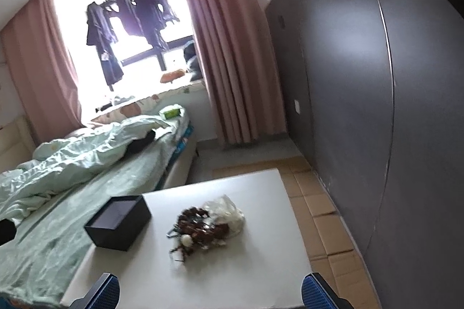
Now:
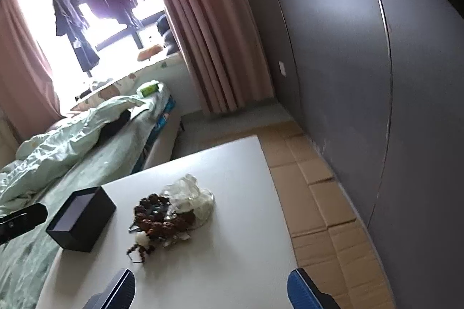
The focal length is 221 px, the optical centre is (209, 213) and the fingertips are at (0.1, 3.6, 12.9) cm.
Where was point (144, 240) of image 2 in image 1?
[189, 242]
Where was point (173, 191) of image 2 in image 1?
[213, 206]
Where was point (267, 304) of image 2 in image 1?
[290, 294]
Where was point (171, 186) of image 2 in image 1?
[211, 202]
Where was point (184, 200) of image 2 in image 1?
[221, 214]
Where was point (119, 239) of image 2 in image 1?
[158, 242]
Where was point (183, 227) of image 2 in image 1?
[220, 236]
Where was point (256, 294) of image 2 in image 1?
[281, 285]
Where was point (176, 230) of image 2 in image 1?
[214, 237]
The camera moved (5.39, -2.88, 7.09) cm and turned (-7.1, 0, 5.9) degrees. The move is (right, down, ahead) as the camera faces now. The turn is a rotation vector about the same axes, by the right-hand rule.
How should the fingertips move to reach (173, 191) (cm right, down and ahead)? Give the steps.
Match in image 1: (213, 206)
Lens distortion: small
Corrected for the turn = (213, 206) rotated by (7.1, 0, -5.9) degrees = (211, 178)
Disparity in x = 211 − 173 = 38 px
Pixels from centre = 211 − 209 = 2 px
Depth = (focal length × move right − pixels from centre × move ahead) ÷ disparity = (221 × 5.39 − 2 × 7.09) ÷ 38 = (1191.19 − 14.18) ÷ 38 = 1177.01 ÷ 38 = 31.0 cm
Right of the camera = (x − centre x) × depth ÷ focal length = (173 − 209) × 31.0 ÷ 221 = -5.0 cm
Down from the camera = (y − centre y) × depth ÷ focal length = (191 − 213) × 31.0 ÷ 221 = -3.1 cm
Offset = (right, down, depth) − fingertips = (-5.0, -3.1, 31.0) − (0.1, 3.6, 12.9) = (-5.1, -6.7, 18.1) cm
Between the fingers? no
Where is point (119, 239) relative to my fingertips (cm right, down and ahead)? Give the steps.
Match in image 1: (158, 242)
Lens distortion: too large to triangulate
Depth ≈ 33.6 cm
Right of the camera ≈ -14.5 cm
Down from the camera ≈ 4.3 cm
Offset = (right, down, depth) − fingertips = (-14.5, 4.3, 33.6) − (0.1, 3.6, 12.9) = (-14.6, 0.7, 20.7) cm
Between the fingers? no
